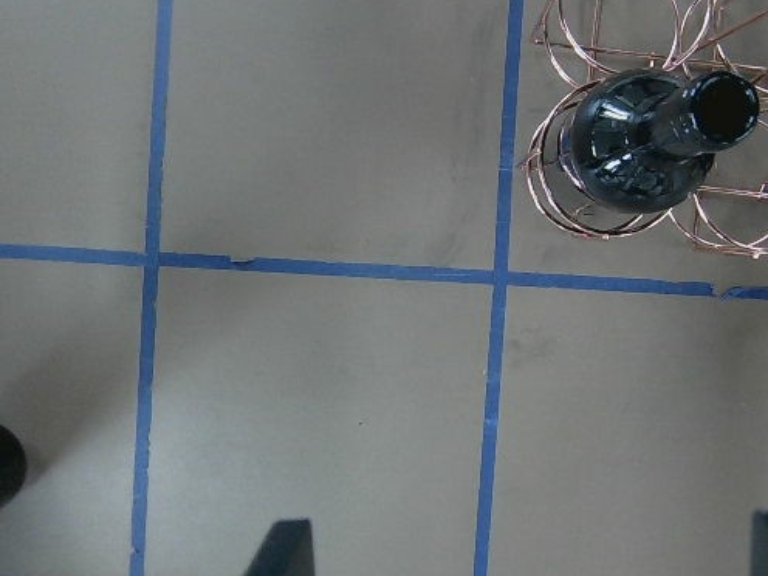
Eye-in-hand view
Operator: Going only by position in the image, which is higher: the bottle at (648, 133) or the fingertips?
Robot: The bottle at (648, 133) is higher in the image.
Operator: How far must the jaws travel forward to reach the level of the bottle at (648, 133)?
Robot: That'd be 16.1 centimeters.
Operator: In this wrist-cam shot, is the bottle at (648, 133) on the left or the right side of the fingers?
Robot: I'd say right.
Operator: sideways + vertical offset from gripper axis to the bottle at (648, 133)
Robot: Move 6.2 centimeters to the right and 9.7 centimeters up.
